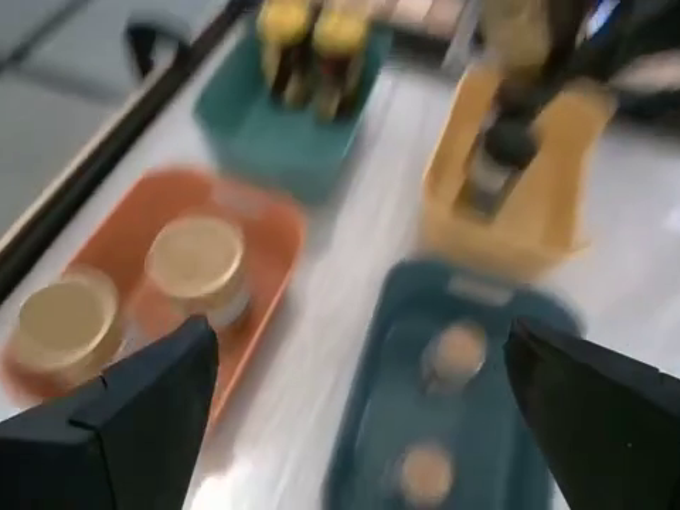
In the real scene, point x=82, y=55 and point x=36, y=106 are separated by 327 millimetres, point to point.
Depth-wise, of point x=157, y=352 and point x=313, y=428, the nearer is point x=157, y=352.
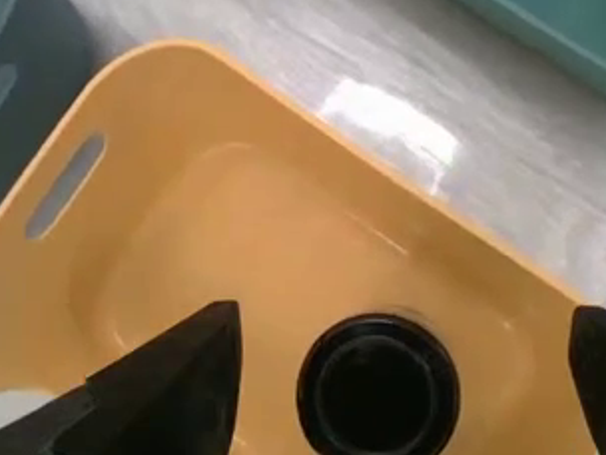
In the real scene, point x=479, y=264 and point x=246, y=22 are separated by 164 millimetres, point to point.
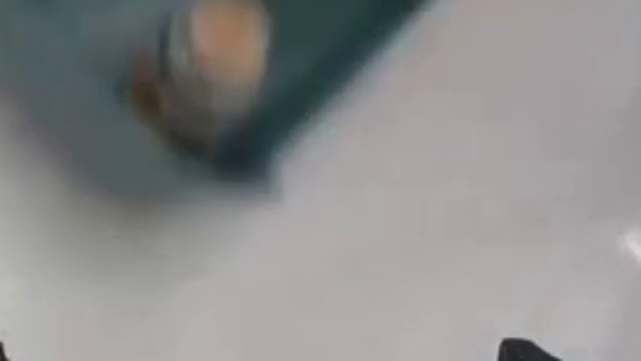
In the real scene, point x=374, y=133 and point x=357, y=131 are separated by 9 millimetres, point to point.
